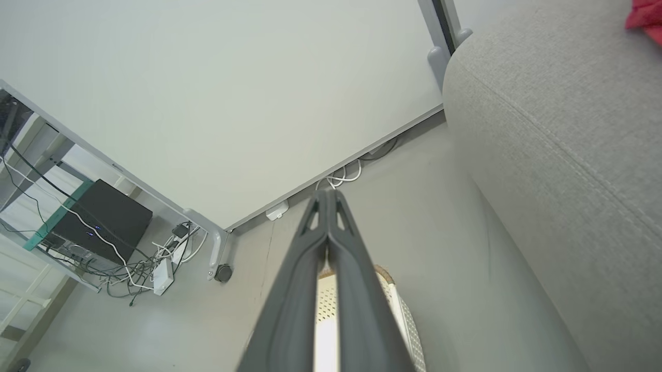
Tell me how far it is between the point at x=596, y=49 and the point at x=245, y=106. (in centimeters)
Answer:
Best guess: 68.7 centimeters.
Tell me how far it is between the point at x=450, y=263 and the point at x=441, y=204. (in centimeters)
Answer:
Best guess: 15.6 centimeters.
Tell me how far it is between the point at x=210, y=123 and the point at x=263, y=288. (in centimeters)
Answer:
Best guess: 52.4 centimeters.
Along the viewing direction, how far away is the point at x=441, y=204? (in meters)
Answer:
0.628 meters.
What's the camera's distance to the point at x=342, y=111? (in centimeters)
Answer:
About 73.5 centimeters.
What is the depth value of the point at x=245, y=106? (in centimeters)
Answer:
About 69.9 centimeters.
